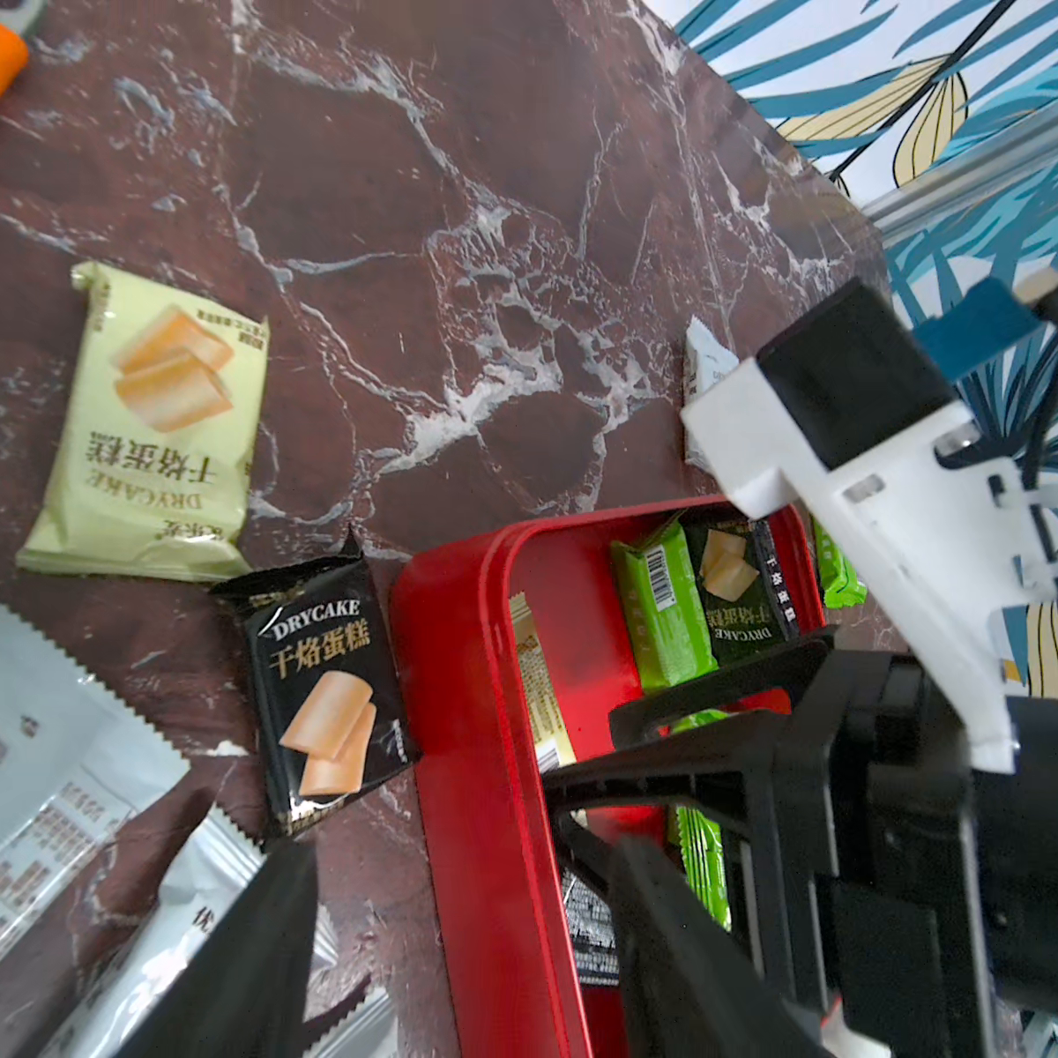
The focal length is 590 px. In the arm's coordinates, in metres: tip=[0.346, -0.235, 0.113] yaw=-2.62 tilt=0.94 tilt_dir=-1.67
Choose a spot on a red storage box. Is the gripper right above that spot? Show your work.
Red storage box: pixel (519, 1004)
Going straight down, the gripper lands at: (270, 792)
Offset right in the image ≈ 0.065 m
Offset up in the image ≈ -0.055 m
Image right, in the arm's axes = (cos(yaw), sin(yaw)) = (cos(-2.62), sin(-2.62)) = (-0.867, -0.498)
Image up, in the arm's axes = (-sin(yaw), cos(yaw)) = (0.498, -0.867)
Move = offset right * image right + offset up * image up = 0.065 * (-0.867, -0.498) + (-0.055) * (0.498, -0.867) = (-0.084, 0.015) m
Target = tip + move = (0.346, -0.235) + (-0.084, 0.015) = (0.262, -0.220) m
Length of the move = sqrt((-0.084)^2 + 0.015^2) = 0.085 m
Lined up (within 0.02 m)? 0.085 >= 0.02, so no
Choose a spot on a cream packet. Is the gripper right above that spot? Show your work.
Cream packet: pixel (143, 509)
Going straight down, the gripper lands at: (270, 792)
Offset right in the image ≈ -0.039 m
Offset up in the image ≈ 0.067 m
Image right, in the arm's axes = (cos(yaw), sin(yaw)) = (cos(-2.62), sin(-2.62)) = (-0.867, -0.498)
Image up, in the arm's axes = (-sin(yaw), cos(yaw)) = (0.498, -0.867)
Move = offset right * image right + offset up * image up = -0.039 * (-0.867, -0.498) + 0.067 * (0.498, -0.867) = (0.067, -0.039) m
Target = tip + move = (0.346, -0.235) + (0.067, -0.039) = (0.413, -0.274) m
Length of the move = sqrt(0.067^2 + (-0.039)^2) = 0.078 m
Lined up (within 0.02 m)? 0.078 >= 0.02, so no
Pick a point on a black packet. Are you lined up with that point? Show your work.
Black packet: pixel (308, 607)
Going straight down, the gripper lands at: (270, 792)
Offset right in the image ≈ 0.004 m
Offset up in the image ≈ 0.046 m
Image right, in the arm's axes = (cos(yaw), sin(yaw)) = (cos(-2.62), sin(-2.62)) = (-0.867, -0.498)
Image up, in the arm's axes = (-sin(yaw), cos(yaw)) = (0.498, -0.867)
Move = offset right * image right + offset up * image up = 0.004 * (-0.867, -0.498) + 0.046 * (0.498, -0.867) = (0.019, -0.042) m
Target = tip + move = (0.346, -0.235) + (0.019, -0.042) = (0.365, -0.277) m
Length of the move = sqrt(0.019^2 + (-0.042)^2) = 0.046 m
Lined up (within 0.02 m)? 0.046 >= 0.02, so no
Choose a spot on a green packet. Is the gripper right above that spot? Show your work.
Green packet: pixel (654, 567)
Going straight down, the gripper lands at: (270, 792)
Offset right in the image ≈ 0.164 m
Offset up in the image ≈ 0.073 m
Image right, in the arm's axes = (cos(yaw), sin(yaw)) = (cos(-2.62), sin(-2.62)) = (-0.867, -0.498)
Image up, in the arm's axes = (-sin(yaw), cos(yaw)) = (0.498, -0.867)
Move = offset right * image right + offset up * image up = 0.164 * (-0.867, -0.498) + 0.073 * (0.498, -0.867) = (-0.106, -0.145) m
Target = tip + move = (0.346, -0.235) + (-0.106, -0.145) = (0.240, -0.380) m
Length of the move = sqrt((-0.106)^2 + (-0.145)^2) = 0.180 m
Lined up (within 0.02 m)? 0.180 >= 0.02, so no
